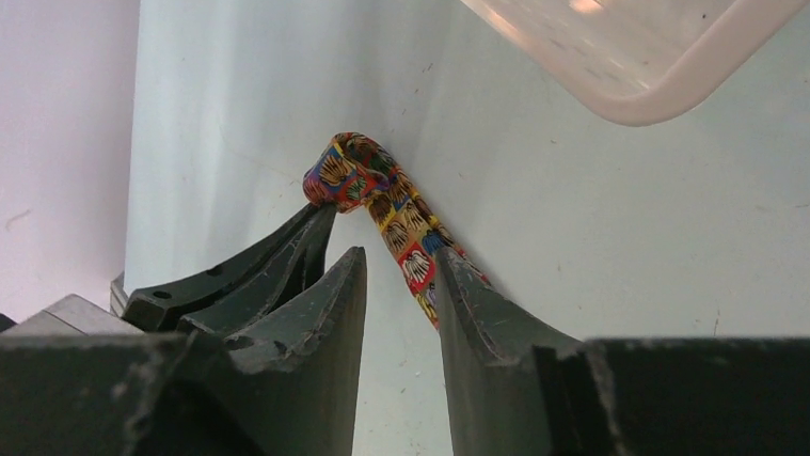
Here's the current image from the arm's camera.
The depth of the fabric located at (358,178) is 269mm.
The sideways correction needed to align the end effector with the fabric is 24mm to the left.
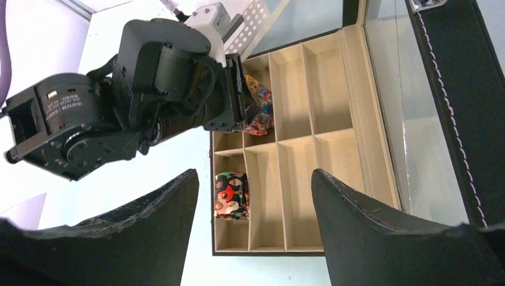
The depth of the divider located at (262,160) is 454mm.
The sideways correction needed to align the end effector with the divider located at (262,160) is 14mm to the right.
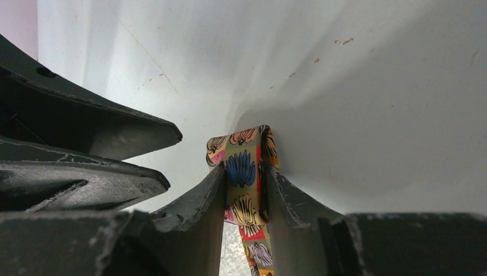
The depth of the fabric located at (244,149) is 134mm.
